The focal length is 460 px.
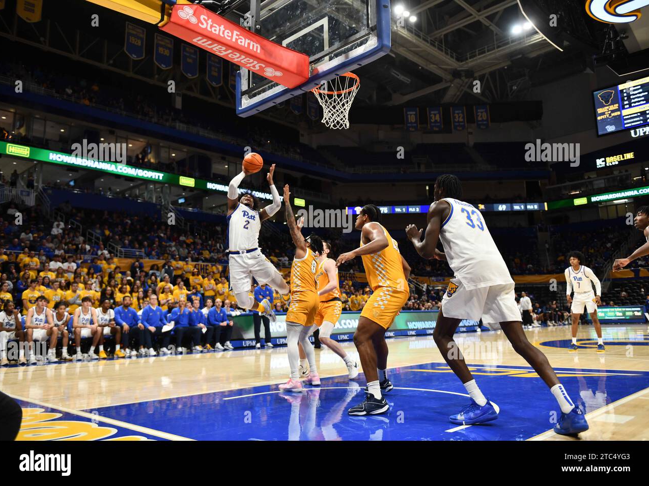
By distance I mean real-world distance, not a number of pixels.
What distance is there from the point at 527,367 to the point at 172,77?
2803 centimetres

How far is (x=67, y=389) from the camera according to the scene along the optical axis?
17.6ft

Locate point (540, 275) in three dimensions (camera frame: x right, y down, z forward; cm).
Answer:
(1513, 227, 3224)

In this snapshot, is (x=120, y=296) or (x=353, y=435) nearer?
(x=353, y=435)

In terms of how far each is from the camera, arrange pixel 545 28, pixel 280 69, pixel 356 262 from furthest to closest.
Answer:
pixel 356 262 → pixel 545 28 → pixel 280 69

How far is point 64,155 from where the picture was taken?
69.4 ft

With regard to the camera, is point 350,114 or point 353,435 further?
point 350,114

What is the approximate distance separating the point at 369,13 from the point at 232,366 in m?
5.81

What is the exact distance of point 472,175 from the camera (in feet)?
117

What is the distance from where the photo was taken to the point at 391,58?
29608 millimetres

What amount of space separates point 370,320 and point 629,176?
34964 millimetres

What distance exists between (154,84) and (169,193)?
6.61 metres

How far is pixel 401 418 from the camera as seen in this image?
361cm

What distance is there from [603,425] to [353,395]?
7.63 feet

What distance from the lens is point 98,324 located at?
32.7 feet

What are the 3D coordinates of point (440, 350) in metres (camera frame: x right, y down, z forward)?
(0.94, 0.87, 3.72)

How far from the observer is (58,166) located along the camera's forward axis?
25.1m

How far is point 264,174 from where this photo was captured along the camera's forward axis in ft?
108

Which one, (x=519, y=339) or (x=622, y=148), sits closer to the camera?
(x=519, y=339)

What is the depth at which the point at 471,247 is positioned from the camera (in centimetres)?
357

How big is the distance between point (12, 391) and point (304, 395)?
338 centimetres

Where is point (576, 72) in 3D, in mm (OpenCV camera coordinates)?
(18789, -12692, 34303)
